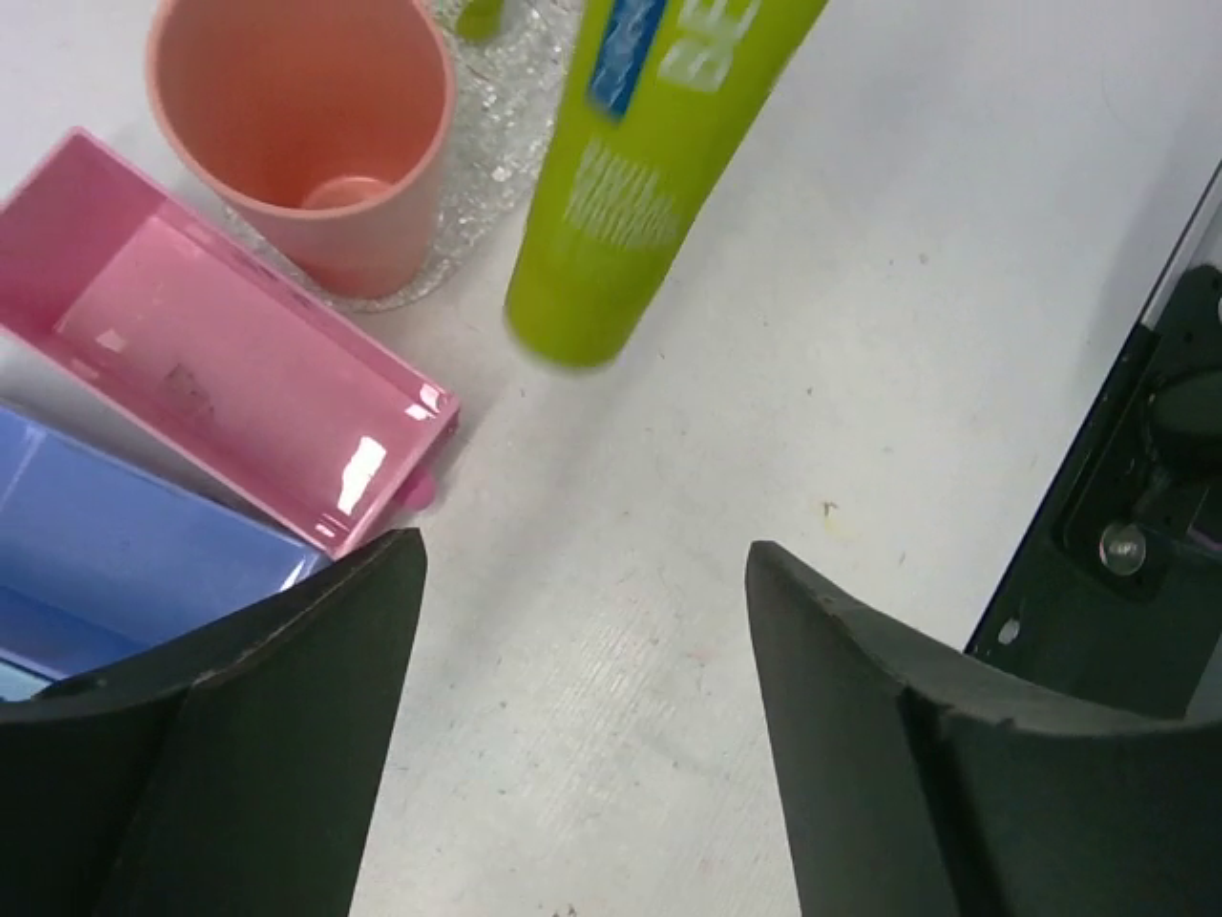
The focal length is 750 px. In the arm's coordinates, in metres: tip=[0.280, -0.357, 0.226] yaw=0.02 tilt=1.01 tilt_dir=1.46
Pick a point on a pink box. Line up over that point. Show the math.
Pink box: pixel (210, 348)
Going straight down, the gripper lands at: (510, 552)
Gap right in the picture ≈ -0.134 m
Gap up in the picture ≈ 0.088 m
Picture right, in the arm's axes = (cos(yaw), sin(yaw)) = (cos(0.02), sin(0.02)) = (1.000, 0.020)
Picture up, in the arm's axes = (-sin(yaw), cos(yaw)) = (-0.020, 1.000)
Move = gap right · picture right + gap up · picture up = -0.134 · (1.000, 0.020) + 0.088 · (-0.020, 1.000) = (-0.136, 0.085) m
Target = tip + move = (0.280, -0.357) + (-0.136, 0.085) = (0.144, -0.272) m
Length of the move = √((-0.136)² + 0.085²) = 0.160 m
Lined up already (within 0.02 m)? 0.160 ≥ 0.02, so no
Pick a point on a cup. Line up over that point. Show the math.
Cup: pixel (308, 106)
Going straight down, the gripper lands at: (510, 552)
Gap right in the picture ≈ -0.088 m
Gap up in the picture ≈ 0.173 m
Picture right, in the arm's axes = (cos(yaw), sin(yaw)) = (cos(0.02), sin(0.02)) = (1.000, 0.020)
Picture up, in the arm's axes = (-sin(yaw), cos(yaw)) = (-0.020, 1.000)
Move = gap right · picture right + gap up · picture up = -0.088 · (1.000, 0.020) + 0.173 · (-0.020, 1.000) = (-0.091, 0.171) m
Target = tip + move = (0.280, -0.357) + (-0.091, 0.171) = (0.189, -0.186) m
Length of the move = √((-0.091)² + 0.171²) = 0.194 m
Lined up already (within 0.02 m)? 0.194 ≥ 0.02, so no
